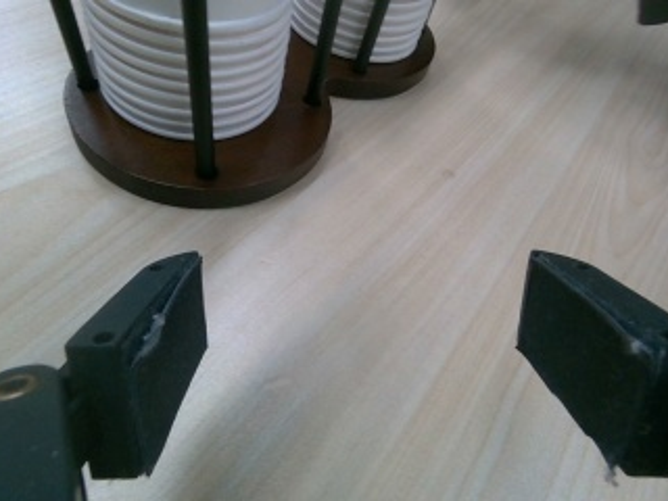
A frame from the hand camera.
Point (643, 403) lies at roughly 6.7 cm from the camera.
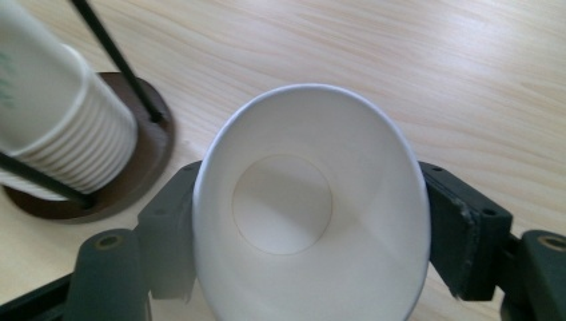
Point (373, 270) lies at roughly 9.1 cm from the camera.
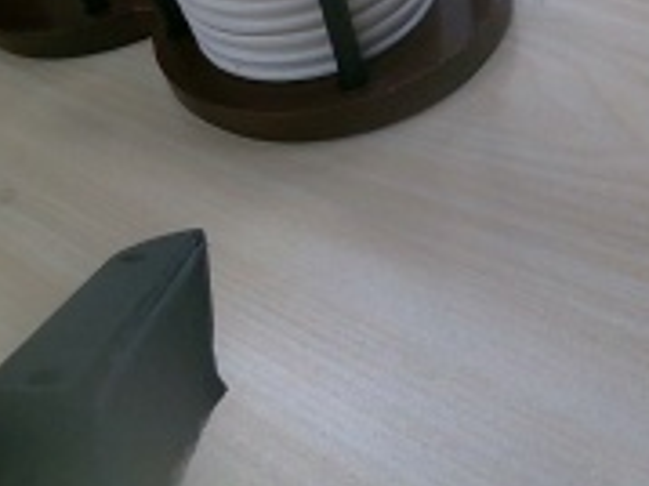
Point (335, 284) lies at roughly 18.0 cm from the camera.
